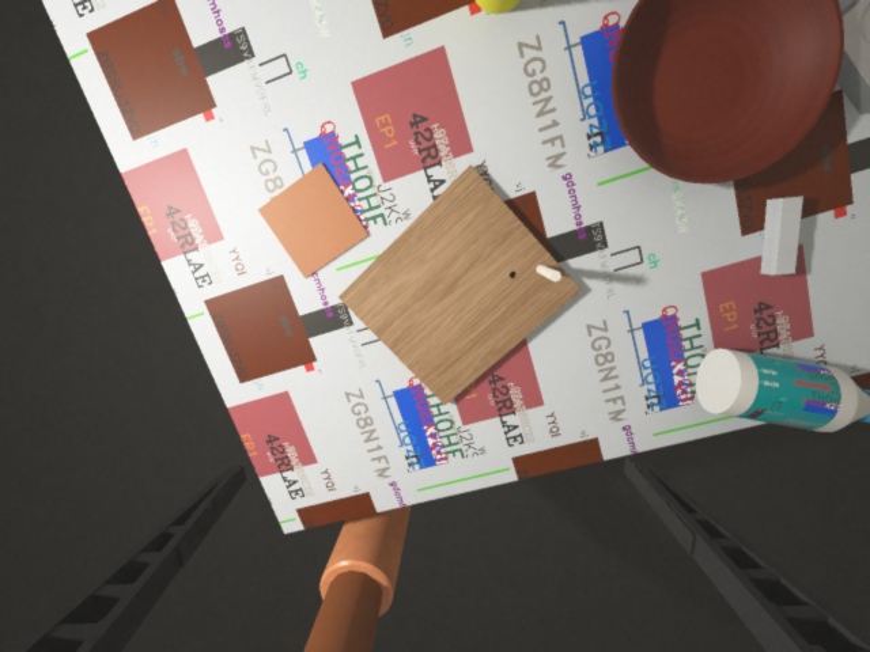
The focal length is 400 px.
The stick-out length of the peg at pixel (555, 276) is 2.5 inches.
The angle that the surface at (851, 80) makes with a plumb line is 0 degrees.
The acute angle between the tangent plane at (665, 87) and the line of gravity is 90 degrees.
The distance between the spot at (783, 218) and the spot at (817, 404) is 6.5 inches.
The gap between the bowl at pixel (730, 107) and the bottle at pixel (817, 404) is 5.9 inches.
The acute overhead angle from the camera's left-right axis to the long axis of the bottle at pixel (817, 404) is 9 degrees.
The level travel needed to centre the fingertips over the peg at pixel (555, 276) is 3.3 inches.
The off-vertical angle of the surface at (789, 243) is 90 degrees.
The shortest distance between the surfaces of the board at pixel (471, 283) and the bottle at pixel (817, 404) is 5.6 inches.
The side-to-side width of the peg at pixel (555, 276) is 0.3 inches.
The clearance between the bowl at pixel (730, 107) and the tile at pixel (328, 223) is 9.5 inches.
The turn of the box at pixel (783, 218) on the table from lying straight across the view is 85 degrees.
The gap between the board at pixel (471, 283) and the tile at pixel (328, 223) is 0.9 inches.
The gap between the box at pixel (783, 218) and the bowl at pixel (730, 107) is 1.6 inches.
